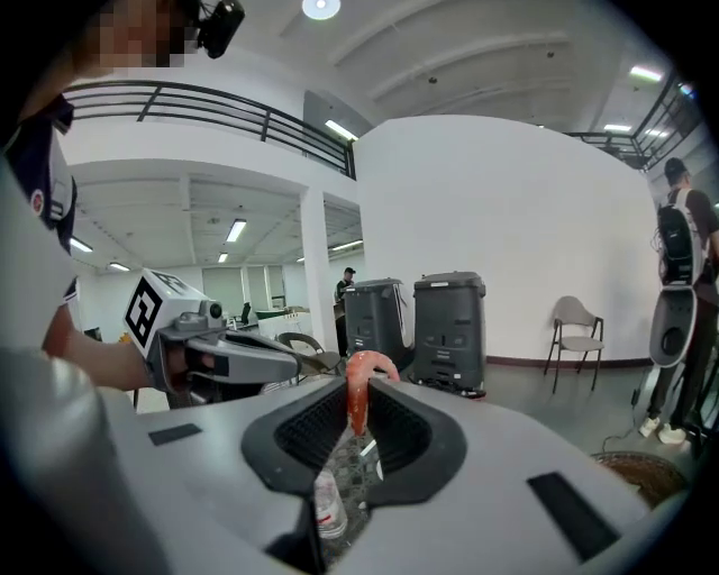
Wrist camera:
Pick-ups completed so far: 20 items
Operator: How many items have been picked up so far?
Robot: 20 items
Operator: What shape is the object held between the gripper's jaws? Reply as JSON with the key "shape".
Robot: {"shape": "curved hook"}
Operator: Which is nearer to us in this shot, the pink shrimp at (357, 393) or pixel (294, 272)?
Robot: the pink shrimp at (357, 393)
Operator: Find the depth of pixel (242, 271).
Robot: approx. 487 cm
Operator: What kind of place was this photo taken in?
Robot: It was taken in a large indoor room with white walls and an upper level.
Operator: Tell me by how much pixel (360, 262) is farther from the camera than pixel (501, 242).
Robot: approx. 333 cm
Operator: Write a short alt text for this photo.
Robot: A gripper holds a curved pinkish-orange item in a spacious white room with people in the background.
